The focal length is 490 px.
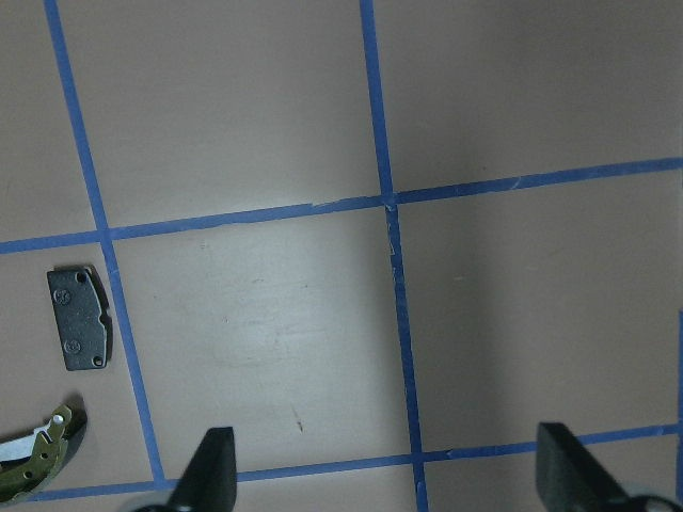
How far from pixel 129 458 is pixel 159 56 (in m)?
0.36

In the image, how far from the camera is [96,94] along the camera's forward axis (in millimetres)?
393

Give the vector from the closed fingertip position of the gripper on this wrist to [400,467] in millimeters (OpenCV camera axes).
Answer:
(40, 136, 297)

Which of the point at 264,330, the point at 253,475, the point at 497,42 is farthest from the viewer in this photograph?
the point at 253,475

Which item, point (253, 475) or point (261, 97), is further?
point (253, 475)

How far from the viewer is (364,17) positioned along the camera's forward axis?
14.92 inches

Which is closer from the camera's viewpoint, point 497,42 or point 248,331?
point 497,42

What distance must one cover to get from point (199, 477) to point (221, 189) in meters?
0.32

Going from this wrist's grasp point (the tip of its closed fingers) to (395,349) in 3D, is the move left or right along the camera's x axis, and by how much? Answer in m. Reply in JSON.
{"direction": "right", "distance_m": 0.032}

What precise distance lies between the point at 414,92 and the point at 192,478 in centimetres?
34.1

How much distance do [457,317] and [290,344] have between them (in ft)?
0.48

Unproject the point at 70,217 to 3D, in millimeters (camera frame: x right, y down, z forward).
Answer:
(-228, -34, 413)

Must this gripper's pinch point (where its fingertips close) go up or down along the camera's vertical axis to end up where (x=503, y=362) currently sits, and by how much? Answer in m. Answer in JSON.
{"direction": "down", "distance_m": 0.034}

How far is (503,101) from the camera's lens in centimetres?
39.0

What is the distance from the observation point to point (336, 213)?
41.0cm

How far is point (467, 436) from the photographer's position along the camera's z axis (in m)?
0.45

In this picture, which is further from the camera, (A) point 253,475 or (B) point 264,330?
(A) point 253,475

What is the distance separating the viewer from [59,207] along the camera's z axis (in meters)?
0.41

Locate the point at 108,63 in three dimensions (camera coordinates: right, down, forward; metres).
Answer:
(-0.185, -0.153, 0.388)

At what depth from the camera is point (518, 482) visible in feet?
1.50

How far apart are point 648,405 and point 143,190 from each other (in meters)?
0.48

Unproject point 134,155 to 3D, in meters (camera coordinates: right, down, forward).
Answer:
(-0.170, -0.084, 0.402)

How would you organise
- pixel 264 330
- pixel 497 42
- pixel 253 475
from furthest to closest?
pixel 253 475, pixel 264 330, pixel 497 42

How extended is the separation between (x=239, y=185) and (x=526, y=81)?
0.24m

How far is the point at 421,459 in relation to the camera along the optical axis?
17.91 inches

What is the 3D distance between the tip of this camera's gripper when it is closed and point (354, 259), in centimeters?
26.3

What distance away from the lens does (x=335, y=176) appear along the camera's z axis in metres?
0.40
